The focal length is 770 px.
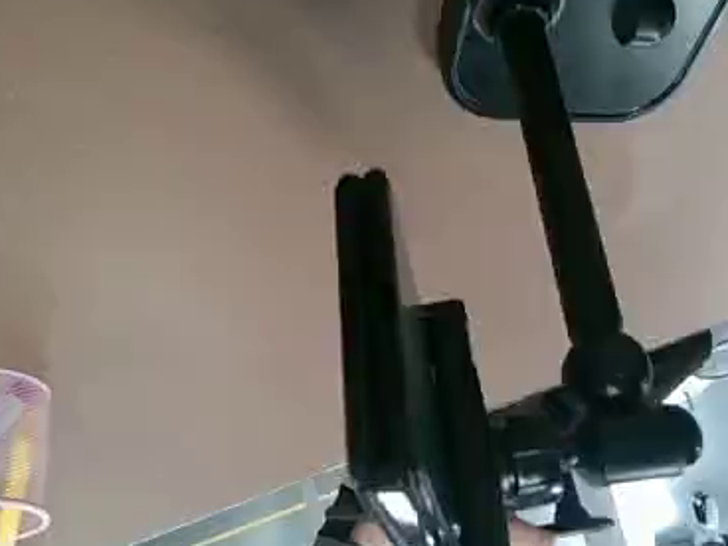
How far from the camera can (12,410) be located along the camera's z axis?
1.764 ft

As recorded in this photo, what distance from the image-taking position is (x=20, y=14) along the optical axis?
325 mm

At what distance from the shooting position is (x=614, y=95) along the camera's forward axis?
0.367 m

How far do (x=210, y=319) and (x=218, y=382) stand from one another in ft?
0.307

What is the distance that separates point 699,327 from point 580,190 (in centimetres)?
43.2

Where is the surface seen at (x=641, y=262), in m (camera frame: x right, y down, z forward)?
(0.198, -0.008, 0.532)

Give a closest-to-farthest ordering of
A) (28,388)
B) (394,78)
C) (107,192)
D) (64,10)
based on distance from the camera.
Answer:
(64,10) → (394,78) → (107,192) → (28,388)

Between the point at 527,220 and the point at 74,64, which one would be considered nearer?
the point at 74,64

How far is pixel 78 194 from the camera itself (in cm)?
41.2

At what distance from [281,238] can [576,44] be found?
20.2 cm

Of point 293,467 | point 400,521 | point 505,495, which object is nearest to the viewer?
point 400,521

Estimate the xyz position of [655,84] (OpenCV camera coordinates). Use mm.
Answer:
(140, -90, 363)

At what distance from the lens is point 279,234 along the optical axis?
45.9 cm

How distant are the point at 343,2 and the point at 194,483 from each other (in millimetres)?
572

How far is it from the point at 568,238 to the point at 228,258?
26.5cm

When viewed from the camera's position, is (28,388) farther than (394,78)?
Yes

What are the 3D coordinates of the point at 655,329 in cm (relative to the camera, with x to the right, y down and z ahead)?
(24.6, 4.7, 62.2)

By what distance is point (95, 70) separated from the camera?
34.9 cm

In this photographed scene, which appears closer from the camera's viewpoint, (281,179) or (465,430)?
(465,430)

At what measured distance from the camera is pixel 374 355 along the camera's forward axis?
15.1 cm

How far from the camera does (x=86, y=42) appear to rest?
0.338 meters

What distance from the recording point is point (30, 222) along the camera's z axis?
1.395ft

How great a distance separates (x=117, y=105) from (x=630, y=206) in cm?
29.9
